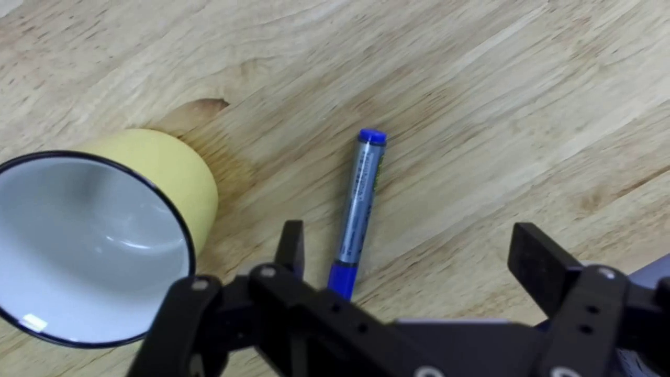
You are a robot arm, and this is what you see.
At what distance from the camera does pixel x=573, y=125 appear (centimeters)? Relative to the camera, pixel x=573, y=125 sits at a depth of 26.3 cm.
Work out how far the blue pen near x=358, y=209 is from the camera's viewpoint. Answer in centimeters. Looking through the camera, the blue pen near x=358, y=209 is about 24.7 cm away.
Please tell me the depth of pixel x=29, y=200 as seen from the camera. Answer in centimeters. Pixel x=29, y=200 sits 18.4 cm from the camera.
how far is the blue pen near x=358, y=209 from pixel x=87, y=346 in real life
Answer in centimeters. A string stretched from pixel x=87, y=346 to the blue pen near x=358, y=209 would measure 15.9 cm.
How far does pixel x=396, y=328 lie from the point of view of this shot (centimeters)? Measured from the camera, pixel x=396, y=328 is 9.2 cm away.
